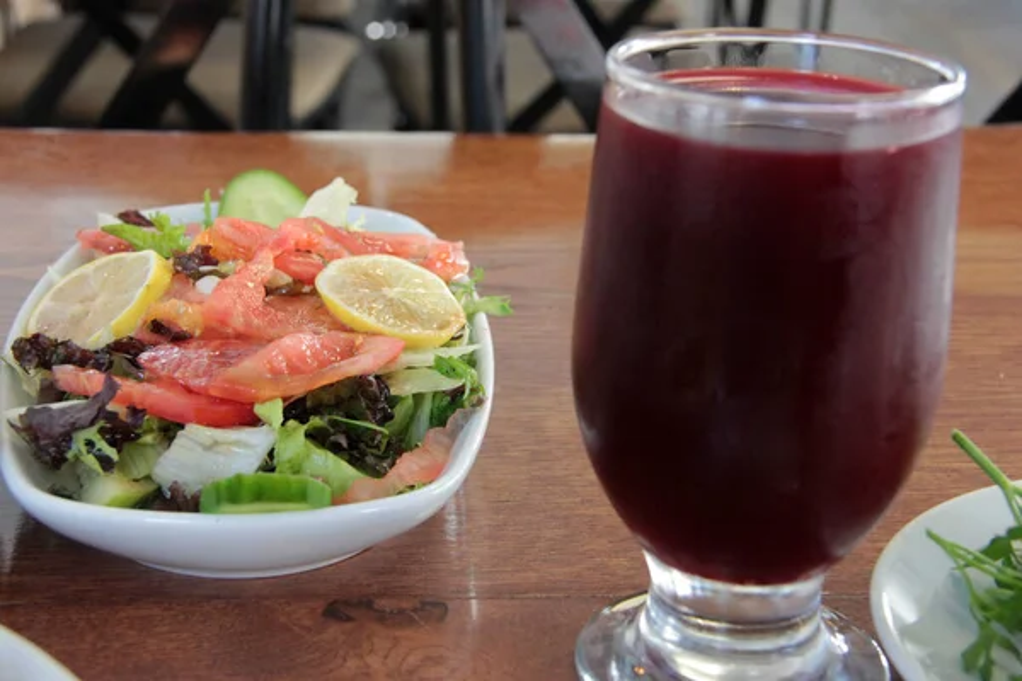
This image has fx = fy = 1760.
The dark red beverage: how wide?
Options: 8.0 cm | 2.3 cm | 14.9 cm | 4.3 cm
8.0 cm
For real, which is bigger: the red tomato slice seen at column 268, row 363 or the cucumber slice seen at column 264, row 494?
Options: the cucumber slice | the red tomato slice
the red tomato slice
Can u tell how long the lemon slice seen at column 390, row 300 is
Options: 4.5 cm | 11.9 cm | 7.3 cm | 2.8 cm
4.5 cm
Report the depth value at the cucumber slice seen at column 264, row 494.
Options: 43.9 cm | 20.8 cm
43.9 cm
